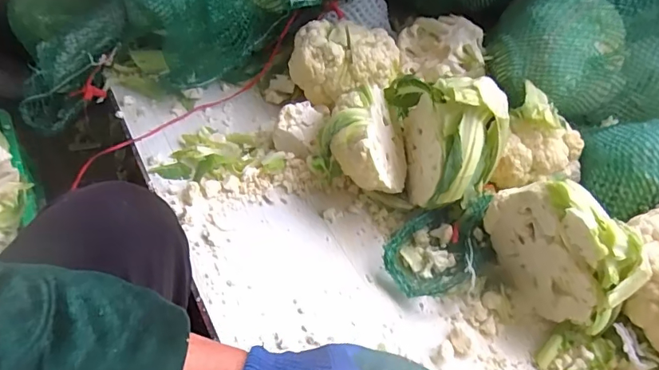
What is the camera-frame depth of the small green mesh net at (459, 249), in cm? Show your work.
Edge pixels: (384, 265), (488, 237)
Actual size across the view ≈ 12.4 cm
Size in pixels = √((488 - 384)² + (265 - 237)²) = 108 px
Focal length ≈ 480 px
Distance from the camera = focal length × actual size / size in pixels = 480 × 12.4 / 108 = 55.1 cm
